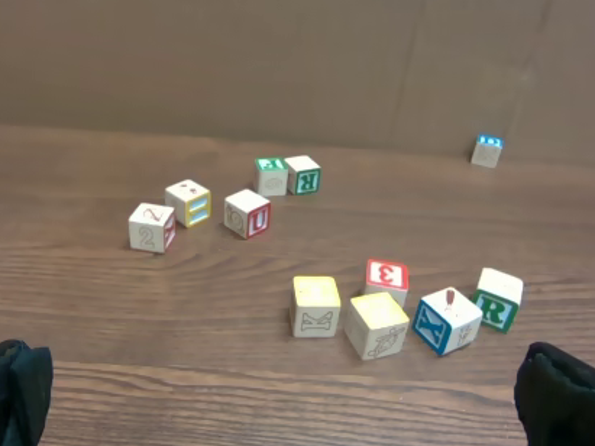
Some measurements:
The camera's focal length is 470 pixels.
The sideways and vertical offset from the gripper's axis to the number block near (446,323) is 4.7 inches to the right and 5.4 inches down.
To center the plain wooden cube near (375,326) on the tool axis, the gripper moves 2.8 inches to the right and 5.2 inches down.
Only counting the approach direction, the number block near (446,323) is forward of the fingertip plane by 6.8 inches.
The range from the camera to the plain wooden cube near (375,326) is 11.9 inches.
